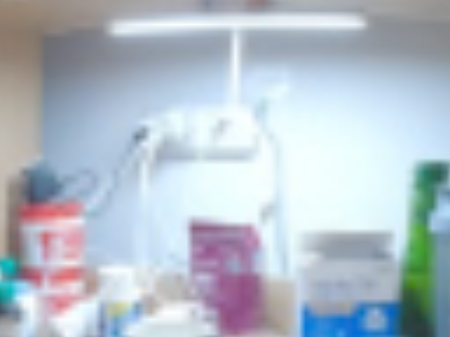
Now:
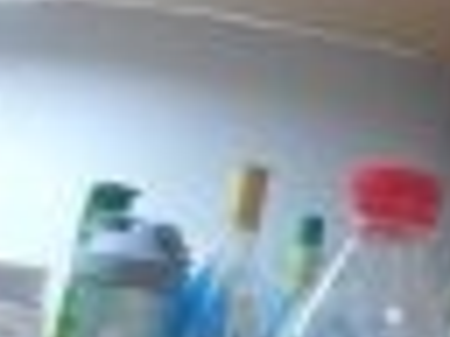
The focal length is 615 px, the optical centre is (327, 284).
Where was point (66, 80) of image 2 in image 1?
[347, 74]
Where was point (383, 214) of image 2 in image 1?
out of view
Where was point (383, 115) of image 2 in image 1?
out of view
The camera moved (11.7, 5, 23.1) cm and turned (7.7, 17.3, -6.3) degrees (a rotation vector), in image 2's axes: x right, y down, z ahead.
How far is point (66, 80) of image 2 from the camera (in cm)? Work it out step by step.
Same point in image 1: (347, 74)
Lens distortion: too large to triangulate
Depth by eye ≈ 73.0 cm
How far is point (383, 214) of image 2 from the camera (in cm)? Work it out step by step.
Same point in image 1: out of view, so can't triangulate
Depth by eye ≈ 19.9 cm
